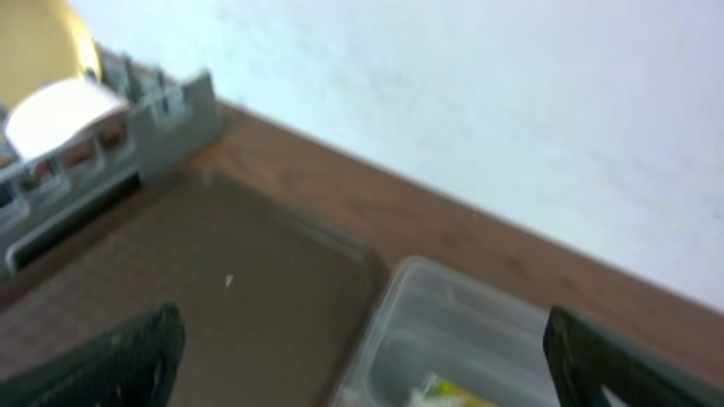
How far forward of the tool tip is the brown tray at column 273, row 283, along the tool axis? Report lengths in meters. Leave out the unit. -> 0.246
Relative to the hand, does the brown tray at column 273, row 283 fall on the left or right? -> left
